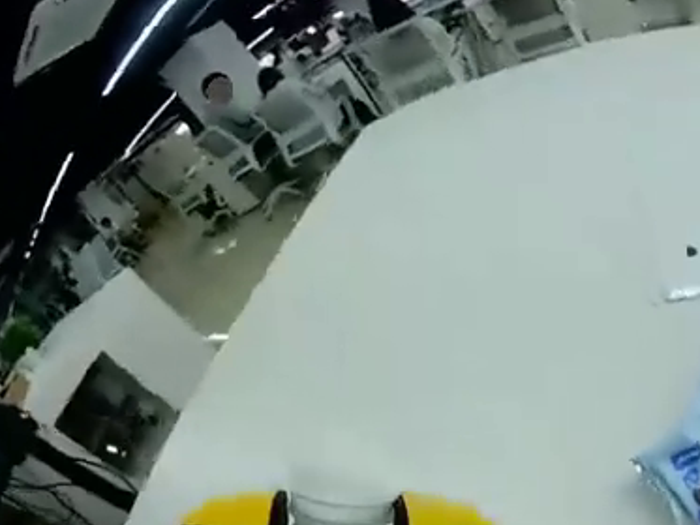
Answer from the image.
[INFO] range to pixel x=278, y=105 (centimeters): 298
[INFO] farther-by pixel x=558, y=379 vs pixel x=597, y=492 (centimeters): 4
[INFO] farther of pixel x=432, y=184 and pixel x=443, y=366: pixel x=432, y=184
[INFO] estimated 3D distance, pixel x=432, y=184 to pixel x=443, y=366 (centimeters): 18
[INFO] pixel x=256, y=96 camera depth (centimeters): 323
